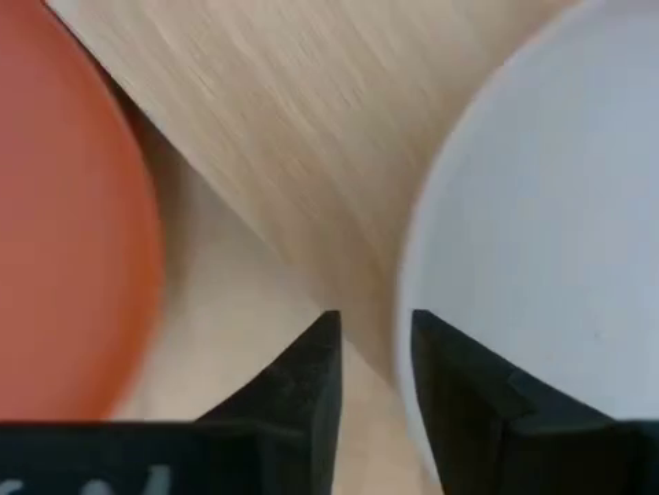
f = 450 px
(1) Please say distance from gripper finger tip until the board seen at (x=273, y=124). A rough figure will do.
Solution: about 6 cm
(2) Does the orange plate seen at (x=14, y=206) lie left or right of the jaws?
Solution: left
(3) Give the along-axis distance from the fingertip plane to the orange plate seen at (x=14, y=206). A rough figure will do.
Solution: about 5 cm
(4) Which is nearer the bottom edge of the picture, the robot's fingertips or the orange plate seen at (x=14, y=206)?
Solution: the robot's fingertips
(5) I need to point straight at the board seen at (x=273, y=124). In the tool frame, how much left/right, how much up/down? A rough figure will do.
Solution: left: 3 cm and up: 4 cm
